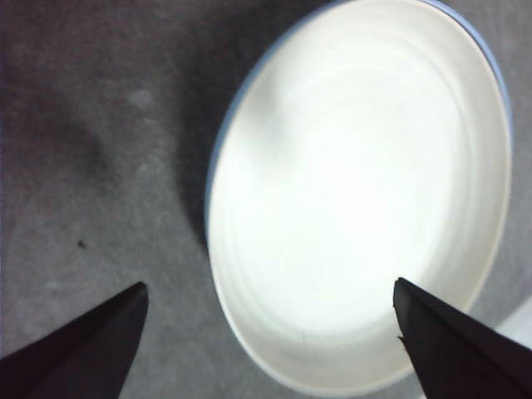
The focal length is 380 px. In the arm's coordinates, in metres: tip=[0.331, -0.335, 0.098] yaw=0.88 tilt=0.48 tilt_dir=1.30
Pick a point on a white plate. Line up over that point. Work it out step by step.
White plate: pixel (361, 165)
Spot straight below the gripper: (222, 245)
Gap right in the picture ≈ 0.083 m
Gap up in the picture ≈ 0.033 m
Picture right, in the arm's axes = (cos(yaw), sin(yaw)) = (cos(0.88), sin(0.88)) = (0.637, 0.771)
Picture up, in the arm's axes = (-sin(yaw), cos(yaw)) = (-0.771, 0.637)
Move = gap right × picture right + gap up × picture up = 0.083 × (0.637, 0.771) + 0.033 × (-0.771, 0.637) = (0.027, 0.085) m
New position = tip + move = (0.331, -0.335) + (0.027, 0.085) = (0.358, -0.250) m
Distance to move = √(0.027² + 0.085²) = 0.089 m
Lined up to begin with (within 0.02 m)? 0.089 ≥ 0.02, so no
